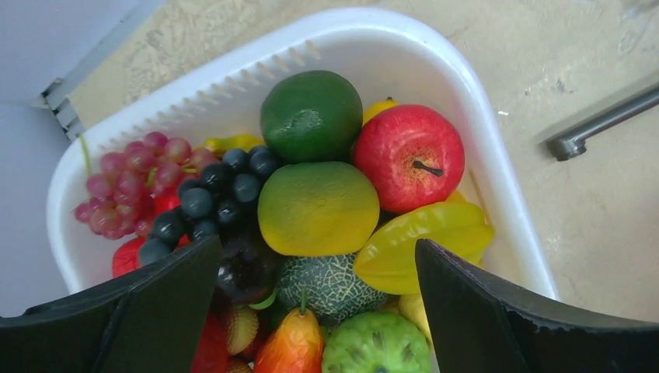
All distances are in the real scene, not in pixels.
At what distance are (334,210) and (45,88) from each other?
49.6 centimetres

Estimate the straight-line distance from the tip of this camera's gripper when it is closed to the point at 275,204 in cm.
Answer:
4.8

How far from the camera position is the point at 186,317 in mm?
112

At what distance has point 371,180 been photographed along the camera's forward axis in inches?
8.69

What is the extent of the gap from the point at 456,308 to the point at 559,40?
313mm

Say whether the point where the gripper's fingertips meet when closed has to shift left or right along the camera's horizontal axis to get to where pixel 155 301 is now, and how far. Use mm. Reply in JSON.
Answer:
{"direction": "left", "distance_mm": 42}

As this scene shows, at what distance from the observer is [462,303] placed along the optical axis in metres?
0.10

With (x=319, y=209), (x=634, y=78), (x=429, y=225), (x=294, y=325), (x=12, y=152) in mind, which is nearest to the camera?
(x=319, y=209)

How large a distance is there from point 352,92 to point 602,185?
0.25 meters

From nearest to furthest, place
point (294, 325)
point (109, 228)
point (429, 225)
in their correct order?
point (429, 225)
point (294, 325)
point (109, 228)

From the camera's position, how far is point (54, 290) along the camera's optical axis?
359 mm

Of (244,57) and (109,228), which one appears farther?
(109,228)

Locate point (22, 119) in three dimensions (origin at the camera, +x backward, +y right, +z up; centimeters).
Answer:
(-43.4, -41.1, 9.2)

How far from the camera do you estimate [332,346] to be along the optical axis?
224mm

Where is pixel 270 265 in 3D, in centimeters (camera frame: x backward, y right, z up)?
(-21.9, -4.2, -5.0)

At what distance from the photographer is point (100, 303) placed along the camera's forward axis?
7.4cm

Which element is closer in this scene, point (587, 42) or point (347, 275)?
point (347, 275)

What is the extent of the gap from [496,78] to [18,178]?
1.777ft

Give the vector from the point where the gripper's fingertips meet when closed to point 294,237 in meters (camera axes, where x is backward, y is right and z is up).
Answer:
(-0.033, -0.014, -0.002)

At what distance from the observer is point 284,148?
0.696 ft

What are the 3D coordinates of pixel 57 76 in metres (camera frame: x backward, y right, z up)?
(-0.439, -0.369, 0.150)

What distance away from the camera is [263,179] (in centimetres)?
21.3

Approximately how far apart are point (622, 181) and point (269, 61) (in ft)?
1.06

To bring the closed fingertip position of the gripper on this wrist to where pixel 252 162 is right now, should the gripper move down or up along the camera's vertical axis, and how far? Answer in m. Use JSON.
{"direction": "up", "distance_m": 0.041}

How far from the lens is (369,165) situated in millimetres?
219

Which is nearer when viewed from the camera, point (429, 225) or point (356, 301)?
point (429, 225)

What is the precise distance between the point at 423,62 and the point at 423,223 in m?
0.10
